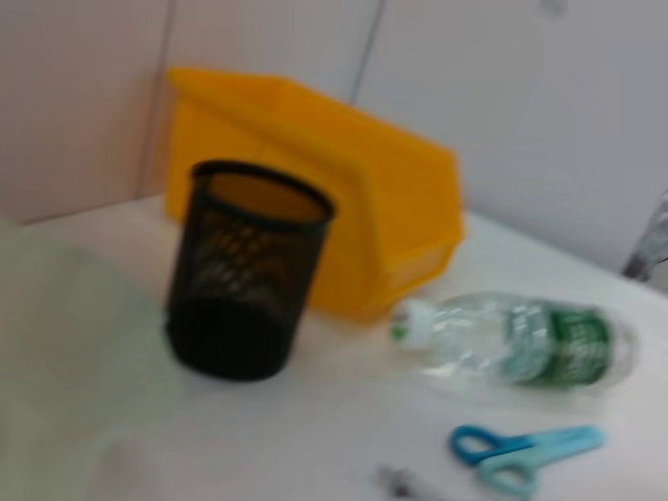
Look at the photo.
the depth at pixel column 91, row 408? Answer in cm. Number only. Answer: 28.6
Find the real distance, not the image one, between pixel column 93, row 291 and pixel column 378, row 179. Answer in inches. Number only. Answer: 11.3
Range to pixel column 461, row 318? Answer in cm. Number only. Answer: 42.2
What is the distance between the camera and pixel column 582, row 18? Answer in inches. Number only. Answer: 29.3
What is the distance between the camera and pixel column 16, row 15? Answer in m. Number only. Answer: 0.372
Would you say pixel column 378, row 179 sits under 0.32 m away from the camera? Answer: no
